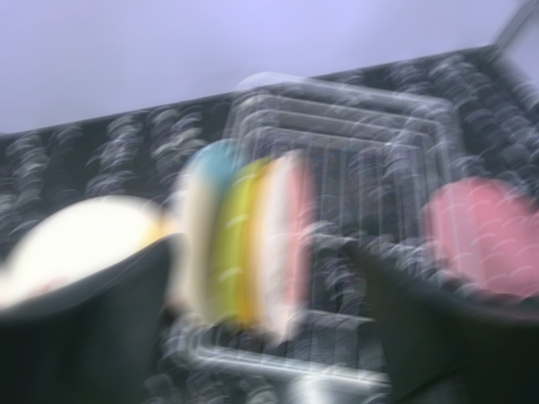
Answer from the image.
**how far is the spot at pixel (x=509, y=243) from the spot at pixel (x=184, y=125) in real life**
Close to 57 centimeters.

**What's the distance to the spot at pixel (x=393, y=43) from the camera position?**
66 centimeters or so.

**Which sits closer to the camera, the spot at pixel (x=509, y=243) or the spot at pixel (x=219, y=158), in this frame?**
Should be the spot at pixel (x=219, y=158).

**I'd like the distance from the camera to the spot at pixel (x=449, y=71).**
Its depth is about 71 centimeters.

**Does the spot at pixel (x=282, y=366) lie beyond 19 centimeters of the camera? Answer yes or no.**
Yes

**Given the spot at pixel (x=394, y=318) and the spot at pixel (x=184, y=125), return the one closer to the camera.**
The spot at pixel (x=394, y=318) is nearer the lens.

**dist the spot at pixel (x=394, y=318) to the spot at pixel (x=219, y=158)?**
29 centimeters

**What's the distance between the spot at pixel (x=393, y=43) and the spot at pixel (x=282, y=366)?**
Close to 64 centimeters.

